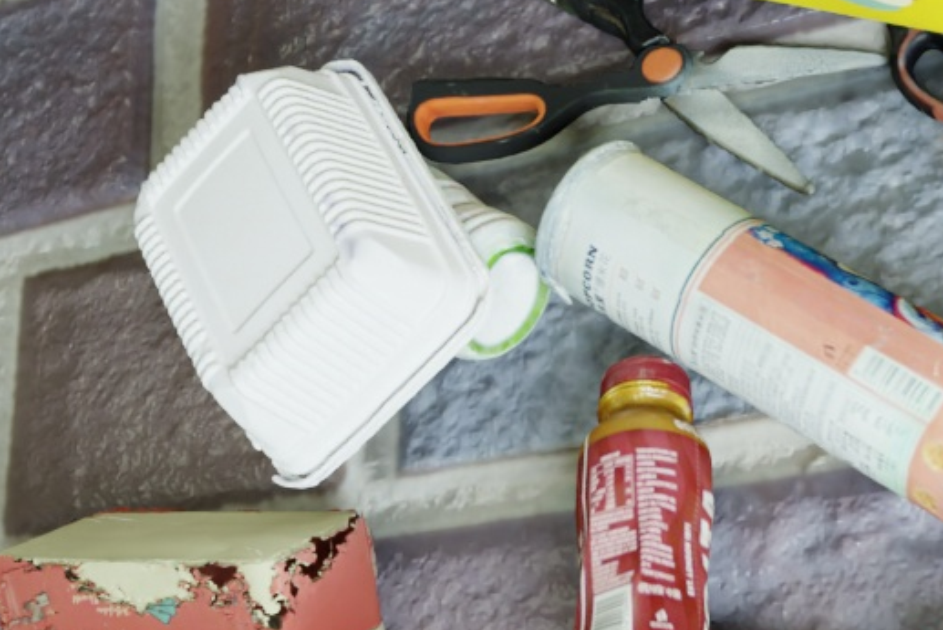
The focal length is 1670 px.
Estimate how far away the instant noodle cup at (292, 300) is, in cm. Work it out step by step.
Endpoints: (213, 106), (397, 411)
True size: about 15.5 cm
Size in pixels = sqrt((397 - 213)^2 + (411 - 106)^2) = 356 px
Distance = focal length * true size / size in pixels = 1670 * 15.5 / 356 = 72.7 cm
